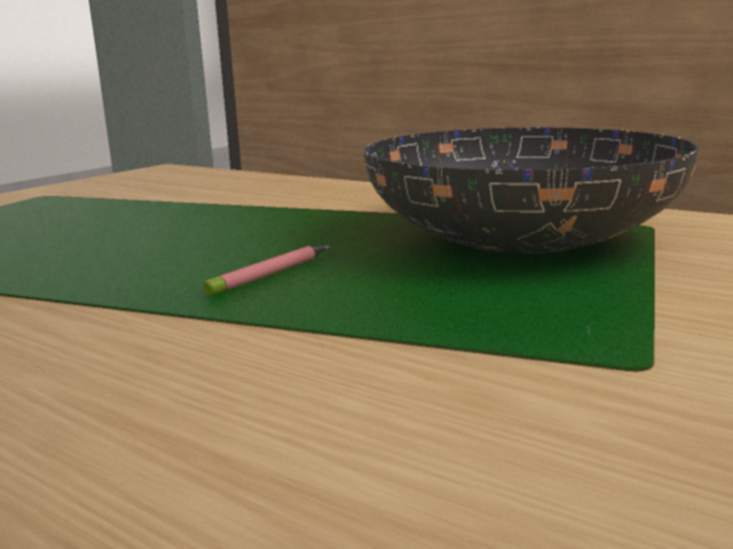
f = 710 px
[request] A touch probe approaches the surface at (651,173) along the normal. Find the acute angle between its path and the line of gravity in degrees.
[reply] 87
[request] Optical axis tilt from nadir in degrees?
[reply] 73
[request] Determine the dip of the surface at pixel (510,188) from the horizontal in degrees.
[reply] 81
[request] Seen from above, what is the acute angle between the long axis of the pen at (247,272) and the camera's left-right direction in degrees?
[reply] 52
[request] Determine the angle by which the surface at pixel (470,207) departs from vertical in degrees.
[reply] 26
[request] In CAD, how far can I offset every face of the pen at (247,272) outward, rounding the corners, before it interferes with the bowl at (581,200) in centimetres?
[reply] 5.6
